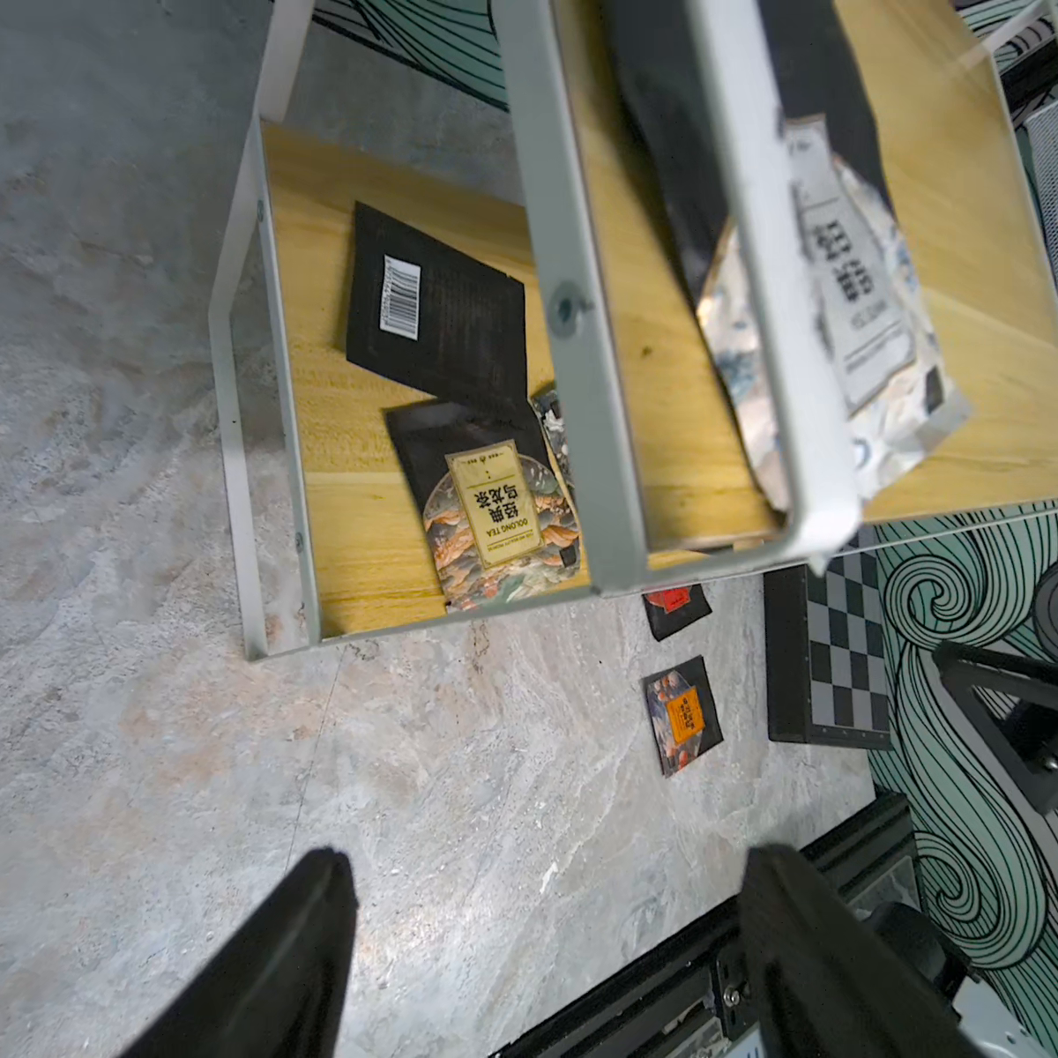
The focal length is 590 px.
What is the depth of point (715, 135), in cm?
6.6
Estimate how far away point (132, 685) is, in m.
0.314
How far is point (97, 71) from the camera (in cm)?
35.3
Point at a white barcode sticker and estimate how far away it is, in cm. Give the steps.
Position in the image: (398, 302)
Opposite edges: (398, 334), (401, 261)
Apparent size = sqrt((401 - 398)^2 + (334 - 261)^2) = 73 px
Real size ≈ 3.3 cm
Distance from the camera = focal length * real size / apparent size = 590 * 3.3 / 73 = 26.7 cm
